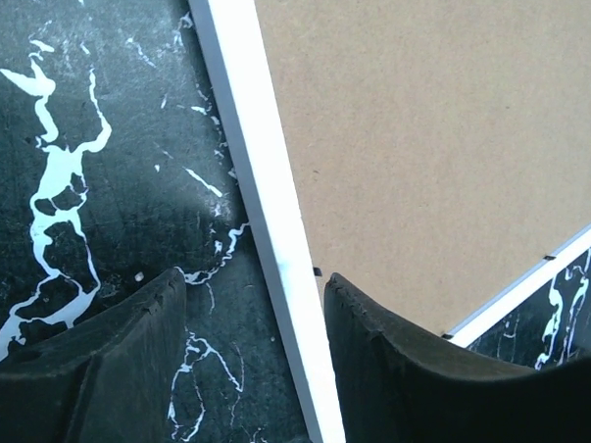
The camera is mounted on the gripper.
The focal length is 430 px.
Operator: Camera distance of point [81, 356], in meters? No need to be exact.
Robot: It's 0.07 meters away.
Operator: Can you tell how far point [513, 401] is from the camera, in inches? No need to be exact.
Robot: Point [513, 401] sits about 2 inches away.
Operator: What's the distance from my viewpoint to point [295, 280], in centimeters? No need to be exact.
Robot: Around 17 centimeters.
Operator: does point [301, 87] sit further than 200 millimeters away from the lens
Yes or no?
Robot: no
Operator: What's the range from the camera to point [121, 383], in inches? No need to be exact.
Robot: Depth: 3 inches.
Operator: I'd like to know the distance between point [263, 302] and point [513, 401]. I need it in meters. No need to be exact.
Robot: approx 0.14 meters
